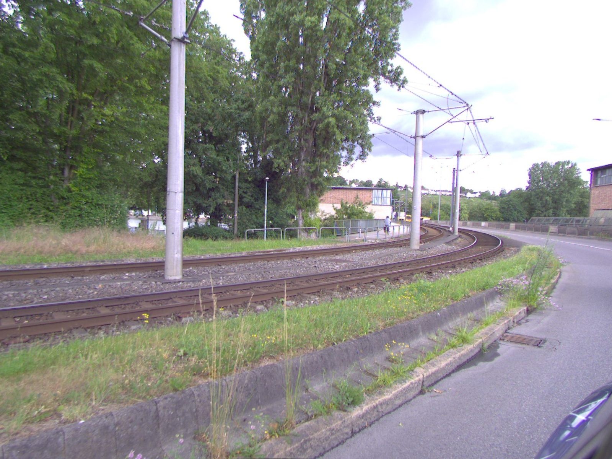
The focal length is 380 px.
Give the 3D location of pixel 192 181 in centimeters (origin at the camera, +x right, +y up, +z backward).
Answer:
(-815, 329, -2678)

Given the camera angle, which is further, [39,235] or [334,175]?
[334,175]

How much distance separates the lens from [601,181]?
179ft

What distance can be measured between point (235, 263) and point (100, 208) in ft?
28.2

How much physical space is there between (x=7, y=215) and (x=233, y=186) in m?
14.5

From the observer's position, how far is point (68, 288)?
23.1 feet

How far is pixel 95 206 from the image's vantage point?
52.7 feet

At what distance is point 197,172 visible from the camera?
72.1 feet

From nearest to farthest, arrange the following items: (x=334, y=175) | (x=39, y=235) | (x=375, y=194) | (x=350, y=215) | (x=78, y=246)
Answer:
(x=78, y=246), (x=39, y=235), (x=334, y=175), (x=350, y=215), (x=375, y=194)

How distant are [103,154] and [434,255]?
1525 centimetres

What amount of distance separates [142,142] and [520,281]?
15.3 m

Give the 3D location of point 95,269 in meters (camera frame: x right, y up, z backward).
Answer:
(-5.09, -0.93, -8.83)

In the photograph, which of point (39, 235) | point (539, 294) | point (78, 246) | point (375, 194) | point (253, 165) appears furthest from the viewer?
point (375, 194)

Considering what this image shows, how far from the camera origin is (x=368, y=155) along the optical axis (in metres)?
26.8

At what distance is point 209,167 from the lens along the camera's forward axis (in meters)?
23.9

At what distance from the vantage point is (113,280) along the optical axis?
25.3ft

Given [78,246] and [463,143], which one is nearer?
[78,246]

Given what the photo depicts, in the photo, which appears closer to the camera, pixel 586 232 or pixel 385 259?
pixel 385 259

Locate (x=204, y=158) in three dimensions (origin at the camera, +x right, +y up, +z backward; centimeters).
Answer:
(-630, 421, -2307)

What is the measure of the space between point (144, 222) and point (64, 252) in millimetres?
5040

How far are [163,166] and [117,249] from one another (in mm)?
14099

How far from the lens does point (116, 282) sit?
776 centimetres

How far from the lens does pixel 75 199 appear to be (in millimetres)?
15177
